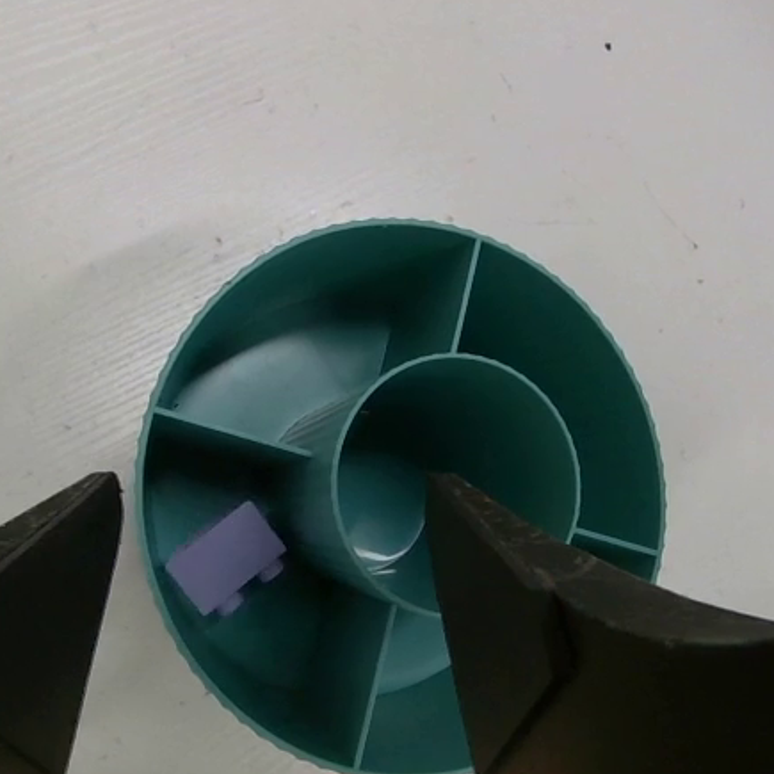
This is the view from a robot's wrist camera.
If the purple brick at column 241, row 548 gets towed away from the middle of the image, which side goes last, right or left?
Right
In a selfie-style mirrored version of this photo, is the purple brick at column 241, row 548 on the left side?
No
